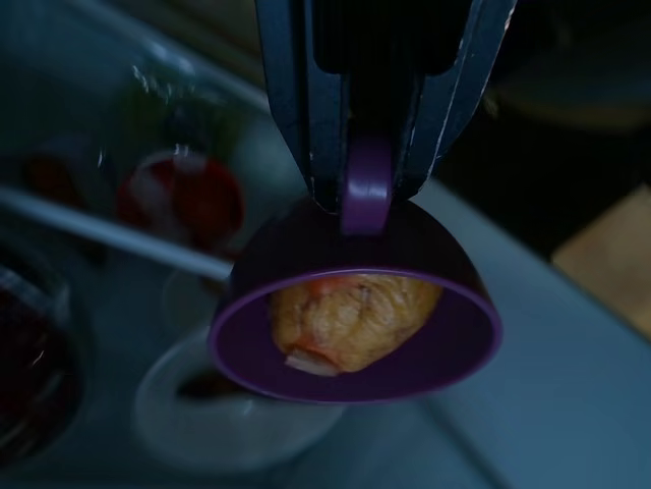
**From this vantage point, how far off is pixel (493, 315), in cm? Leave out the unit.**
11.5

**Is it the case that pixel (454, 257) lies farther from the camera than the purple cup at (448, 331)? (yes/no)
If it isn't there, say NOT_FOUND.**
no

